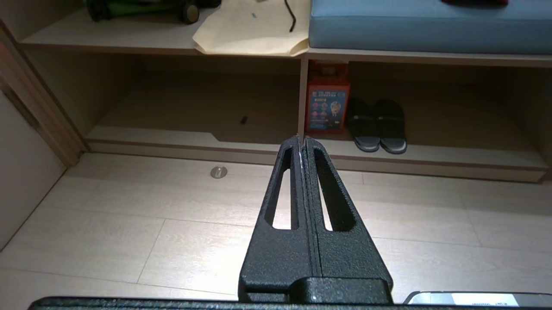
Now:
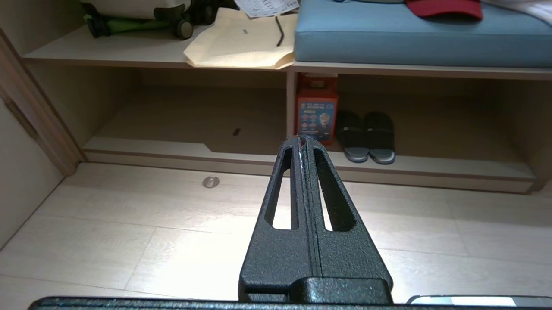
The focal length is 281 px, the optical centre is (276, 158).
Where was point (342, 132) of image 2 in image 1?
[352, 120]
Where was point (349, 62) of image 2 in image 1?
[367, 48]
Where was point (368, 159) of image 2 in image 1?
[379, 148]
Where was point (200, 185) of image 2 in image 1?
[208, 175]
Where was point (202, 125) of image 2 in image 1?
[208, 113]
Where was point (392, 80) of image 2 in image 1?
[401, 67]
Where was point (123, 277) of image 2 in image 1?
[135, 271]
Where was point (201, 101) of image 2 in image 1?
[205, 89]
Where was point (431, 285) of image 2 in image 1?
[445, 275]
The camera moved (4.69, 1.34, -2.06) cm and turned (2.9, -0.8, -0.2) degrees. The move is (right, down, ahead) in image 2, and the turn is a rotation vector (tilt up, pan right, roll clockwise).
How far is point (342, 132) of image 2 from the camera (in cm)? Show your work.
Match in image 1: (352, 120)
Lens distortion: small
With the camera's turn undone = (352, 120) rotated by (-2.9, 0.8, 0.2) degrees = (356, 135)
Shift in x = 356 - 342 = 14 px
Pixels from centre = 356 - 276 = 80 px
Depth = (focal length * move right - pixels from centre * move ahead) / shift = (281 * 4.69 - 80 * (-2.06)) / 14 = (1317.89 - (-164.8)) / 14 = 1482.69 / 14 = 105.9 cm
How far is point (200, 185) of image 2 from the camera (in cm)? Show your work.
Match in image 1: (208, 175)
Lens distortion: small
With the camera's turn undone = (208, 175) rotated by (-2.9, 0.8, 0.2) degrees = (212, 189)
Shift in x = 212 - 200 = 12 px
Pixels from centre = 212 - 276 = -64 px
Depth = (focal length * move right - pixels from centre * move ahead) / shift = (281 * 4.69 - (-64) * (-2.06)) / 12 = (1317.89 - 131.84) / 12 = 1186.05 / 12 = 98.8 cm
